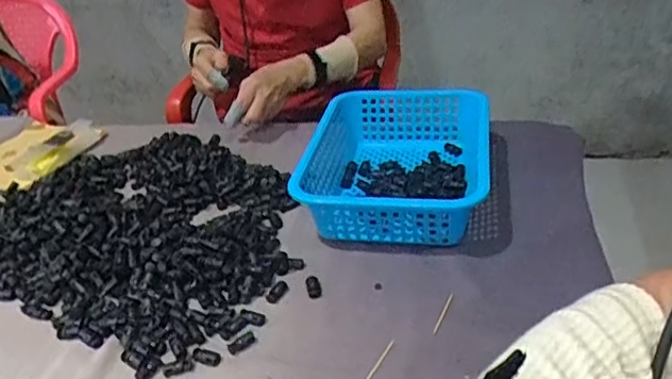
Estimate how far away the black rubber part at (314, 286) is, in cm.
65.2
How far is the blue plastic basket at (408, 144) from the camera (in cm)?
77.3
